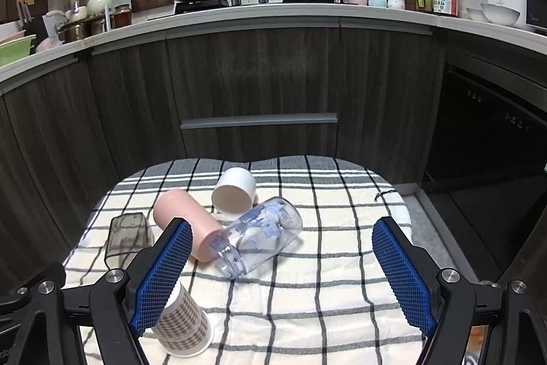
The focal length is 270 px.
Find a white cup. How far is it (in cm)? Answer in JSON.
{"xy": [233, 196], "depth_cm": 41.5}
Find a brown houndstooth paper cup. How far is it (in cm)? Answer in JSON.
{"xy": [182, 330], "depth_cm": 20.8}
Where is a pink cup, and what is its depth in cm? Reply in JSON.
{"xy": [173, 204], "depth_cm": 36.2}
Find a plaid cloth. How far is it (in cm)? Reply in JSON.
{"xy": [313, 334], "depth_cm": 25.0}
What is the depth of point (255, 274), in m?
0.33
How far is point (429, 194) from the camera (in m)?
1.01
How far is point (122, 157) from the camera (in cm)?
104.0
